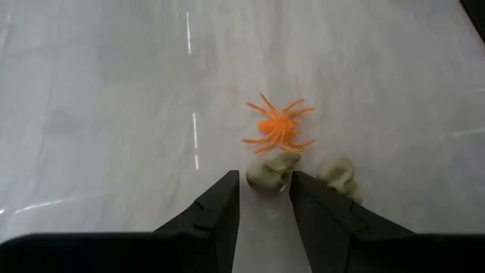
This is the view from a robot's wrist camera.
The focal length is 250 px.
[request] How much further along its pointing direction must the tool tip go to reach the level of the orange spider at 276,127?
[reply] 1.5 centimetres
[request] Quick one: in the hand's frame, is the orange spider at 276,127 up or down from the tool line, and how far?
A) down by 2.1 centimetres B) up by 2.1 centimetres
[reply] B
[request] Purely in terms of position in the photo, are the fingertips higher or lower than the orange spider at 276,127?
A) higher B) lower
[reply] B
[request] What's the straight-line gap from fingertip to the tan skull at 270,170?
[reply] 0.6 centimetres
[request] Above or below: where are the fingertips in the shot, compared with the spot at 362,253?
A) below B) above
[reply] B
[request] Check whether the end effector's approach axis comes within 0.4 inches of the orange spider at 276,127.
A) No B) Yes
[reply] A
